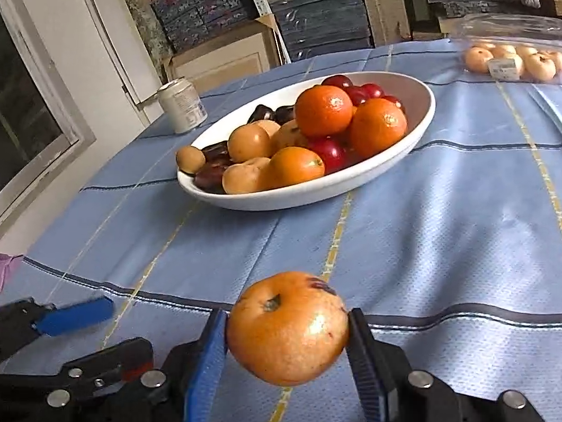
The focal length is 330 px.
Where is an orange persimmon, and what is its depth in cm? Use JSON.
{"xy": [289, 328], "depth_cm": 10.2}
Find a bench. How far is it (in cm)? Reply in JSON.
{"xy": [476, 227], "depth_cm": 17.6}
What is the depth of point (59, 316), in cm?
17.7
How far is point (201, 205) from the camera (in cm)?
30.8
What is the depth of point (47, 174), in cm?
109.8
